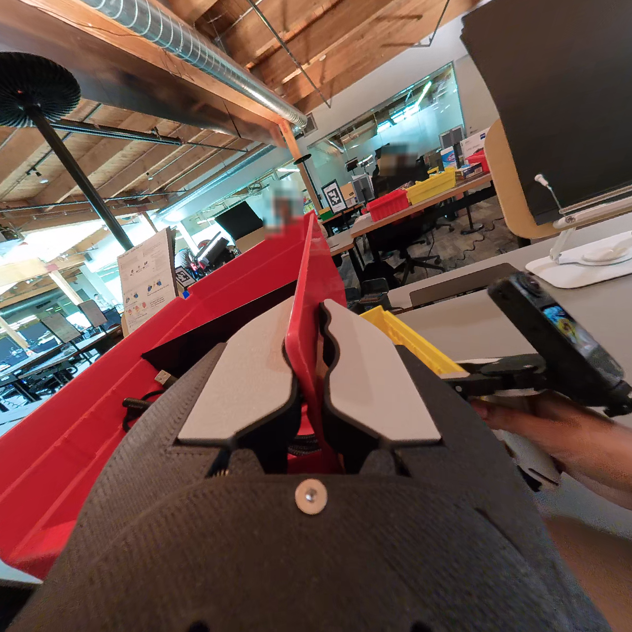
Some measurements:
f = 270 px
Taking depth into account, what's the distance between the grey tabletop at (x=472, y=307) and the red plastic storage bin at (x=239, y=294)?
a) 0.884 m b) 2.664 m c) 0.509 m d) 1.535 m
c
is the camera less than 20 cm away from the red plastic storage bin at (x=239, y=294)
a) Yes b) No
b
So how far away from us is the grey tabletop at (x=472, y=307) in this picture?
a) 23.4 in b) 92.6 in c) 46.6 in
a
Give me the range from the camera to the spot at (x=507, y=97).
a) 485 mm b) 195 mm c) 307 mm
a
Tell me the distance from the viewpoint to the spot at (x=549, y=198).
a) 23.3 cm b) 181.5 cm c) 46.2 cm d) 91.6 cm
c
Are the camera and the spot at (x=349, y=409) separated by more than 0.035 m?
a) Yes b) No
a
